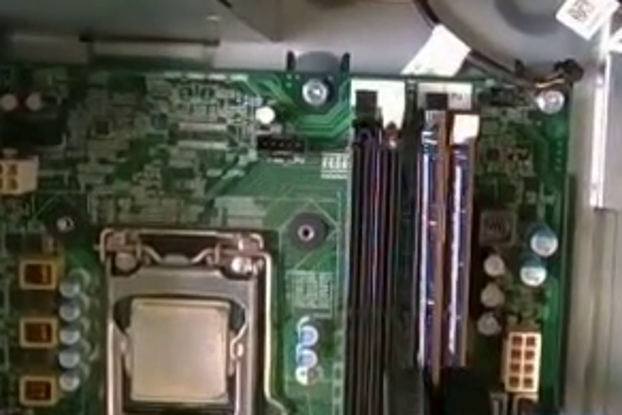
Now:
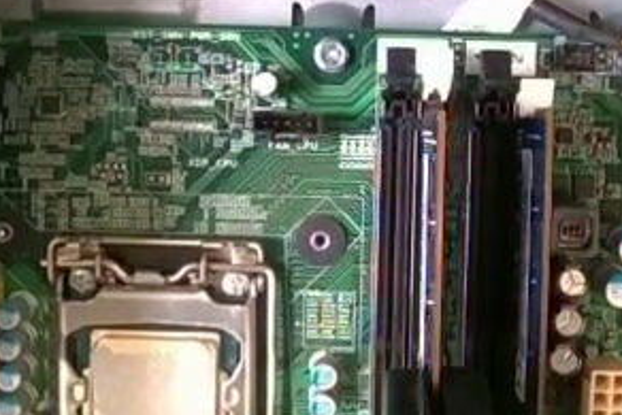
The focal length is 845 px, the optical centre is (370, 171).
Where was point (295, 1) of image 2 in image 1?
[288, 49]
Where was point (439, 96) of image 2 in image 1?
[395, 126]
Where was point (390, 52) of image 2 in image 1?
[359, 93]
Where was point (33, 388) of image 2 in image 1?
[86, 342]
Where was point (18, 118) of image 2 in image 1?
[77, 137]
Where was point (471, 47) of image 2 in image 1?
[421, 88]
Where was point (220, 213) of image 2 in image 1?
[230, 211]
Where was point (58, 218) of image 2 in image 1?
[107, 213]
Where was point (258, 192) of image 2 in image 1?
[259, 195]
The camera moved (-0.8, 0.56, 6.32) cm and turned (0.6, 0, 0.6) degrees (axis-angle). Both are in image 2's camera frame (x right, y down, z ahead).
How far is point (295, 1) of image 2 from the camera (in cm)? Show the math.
Same point in image 1: (288, 49)
Lens distortion: small
With the camera's turn undone = (288, 49) rotated by (-0.6, 0, -0.6) degrees = (287, 59)
Shift in y = 59 - 1 = 58 px
Pixels from centre = 59 - 171 = -112 px
Depth = (focal length · move down - pixels from centre · move ahead) / shift = (845 · 0.56 - (-112) · 6.32) / 58 = (473.2 - (-707.84)) / 58 = 1181.04 / 58 = 20.4 cm
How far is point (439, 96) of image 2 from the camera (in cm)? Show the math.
Same point in image 1: (395, 126)
Lens distortion: small
With the camera's turn undone = (395, 126) rotated by (-0.6, 0, -0.6) degrees = (395, 135)
Shift in x = 395 - 439 = -44 px
Pixels from centre = 395 - 370 = 25 px
Depth = (focal length · move right - pixels from centre · move ahead) / shift = (845 · (-0.8) - 25 · 6.32) / (-44) = (-676 - 158) / (-44) = -834 / (-44) = 19.0 cm
